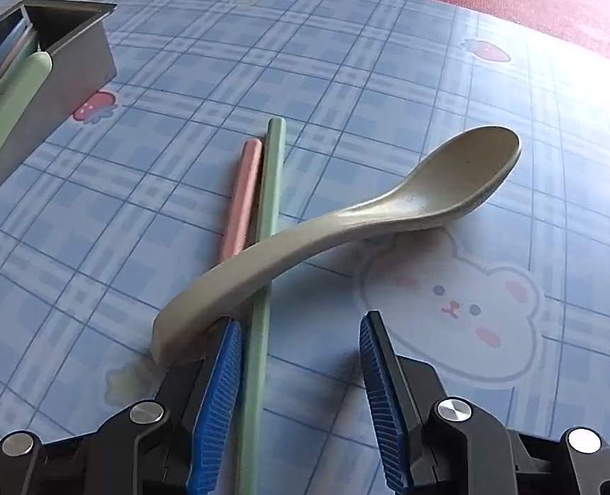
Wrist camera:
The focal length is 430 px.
Question: Determine the distance from the point at [368, 241] to the point at [77, 379]. Measure in cm.
Answer: 10.8

Question: Where along the depth axis is the point at [217, 39], counting from the camera in cm?
Answer: 22.5

Question: Tell me how far into the scene the point at [279, 222] sits, measured from the camera. Measure in cm.
Answer: 15.4

Question: Need depth of the point at [208, 418] from the camera. Measure in cm.
Answer: 8.2

Question: Say the depth of the point at [77, 379]. Measure in cm.
Answer: 12.1

Question: Camera distance of the point at [368, 241] in cm?
Answer: 15.0

